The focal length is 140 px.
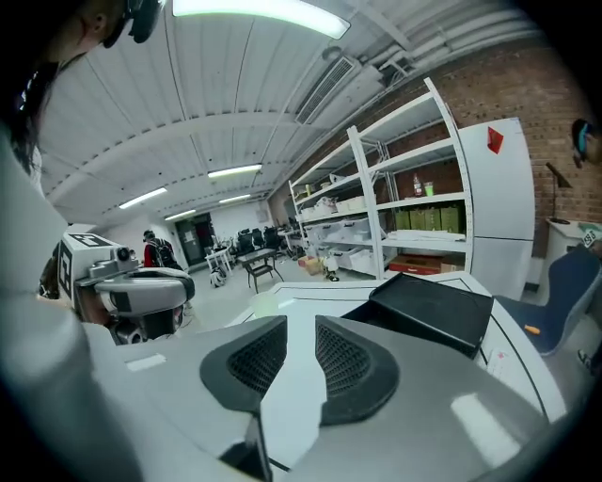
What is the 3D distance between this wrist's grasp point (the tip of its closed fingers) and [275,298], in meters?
0.301

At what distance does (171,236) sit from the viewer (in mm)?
4976

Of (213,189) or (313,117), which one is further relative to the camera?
(213,189)

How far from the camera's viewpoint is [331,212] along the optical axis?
7.803 feet

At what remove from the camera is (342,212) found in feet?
6.668

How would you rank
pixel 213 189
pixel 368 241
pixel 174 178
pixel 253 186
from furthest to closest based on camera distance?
pixel 253 186 → pixel 213 189 → pixel 174 178 → pixel 368 241

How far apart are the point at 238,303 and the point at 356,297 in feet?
7.872

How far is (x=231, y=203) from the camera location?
18.599 feet

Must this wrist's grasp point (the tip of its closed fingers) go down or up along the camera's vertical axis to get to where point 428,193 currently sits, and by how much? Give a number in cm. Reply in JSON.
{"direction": "up", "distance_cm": 53.6}

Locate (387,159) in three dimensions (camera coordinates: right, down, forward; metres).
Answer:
(1.243, -1.232, 1.681)

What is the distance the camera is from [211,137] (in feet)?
6.433

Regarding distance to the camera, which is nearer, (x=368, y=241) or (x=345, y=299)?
(x=345, y=299)

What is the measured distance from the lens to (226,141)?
223.0cm

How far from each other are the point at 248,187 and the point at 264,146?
288.5cm

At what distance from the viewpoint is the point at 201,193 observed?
439.7 cm

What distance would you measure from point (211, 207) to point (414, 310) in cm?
676.0

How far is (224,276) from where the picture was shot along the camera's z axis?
11.601 ft

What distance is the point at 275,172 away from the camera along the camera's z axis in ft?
15.554

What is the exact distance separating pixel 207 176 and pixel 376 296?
182.52 inches

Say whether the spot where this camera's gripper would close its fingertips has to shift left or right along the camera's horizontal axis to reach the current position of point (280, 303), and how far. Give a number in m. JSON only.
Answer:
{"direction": "left", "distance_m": 0.069}

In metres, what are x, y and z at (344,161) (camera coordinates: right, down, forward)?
(0.769, -1.463, 2.217)

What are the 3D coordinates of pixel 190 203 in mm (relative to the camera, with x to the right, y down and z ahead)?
(-4515, -1692, 4849)

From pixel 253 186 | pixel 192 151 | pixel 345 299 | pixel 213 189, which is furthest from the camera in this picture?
pixel 253 186

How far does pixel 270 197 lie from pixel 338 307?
6230 mm

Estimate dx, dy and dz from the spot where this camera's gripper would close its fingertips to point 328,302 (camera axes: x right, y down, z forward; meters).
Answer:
(0.100, 0.139, 0.343)

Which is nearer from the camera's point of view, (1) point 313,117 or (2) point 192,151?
(1) point 313,117

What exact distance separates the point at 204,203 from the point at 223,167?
2.860m
